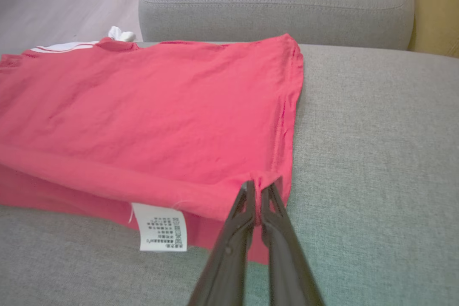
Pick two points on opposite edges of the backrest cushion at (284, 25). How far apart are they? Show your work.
Physical span ≈ 53.0 cm
Edges: (140, 25), (412, 25)
Span in the image = 412 − 140 = 272 px
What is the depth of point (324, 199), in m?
0.162
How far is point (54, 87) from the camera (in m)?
0.236
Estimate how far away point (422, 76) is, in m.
0.224
